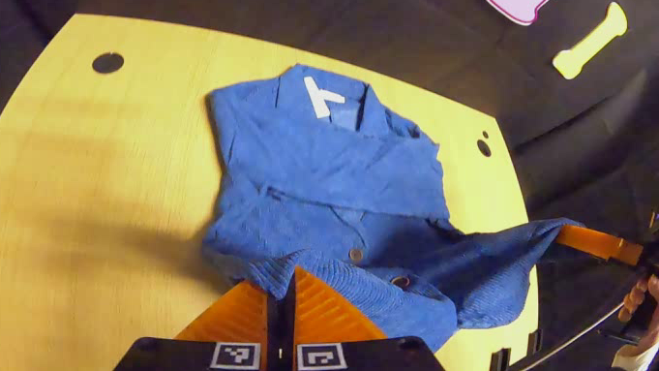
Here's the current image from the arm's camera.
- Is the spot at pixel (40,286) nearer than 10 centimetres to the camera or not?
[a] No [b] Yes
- a
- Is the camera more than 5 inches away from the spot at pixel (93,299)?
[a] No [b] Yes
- b
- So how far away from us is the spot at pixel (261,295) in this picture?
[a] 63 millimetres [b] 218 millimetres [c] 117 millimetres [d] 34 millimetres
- c
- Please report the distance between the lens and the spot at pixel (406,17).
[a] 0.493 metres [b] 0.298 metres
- a
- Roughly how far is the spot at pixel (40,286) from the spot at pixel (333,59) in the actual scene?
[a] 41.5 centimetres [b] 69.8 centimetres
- b
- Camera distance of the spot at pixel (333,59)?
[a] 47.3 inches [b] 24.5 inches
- b
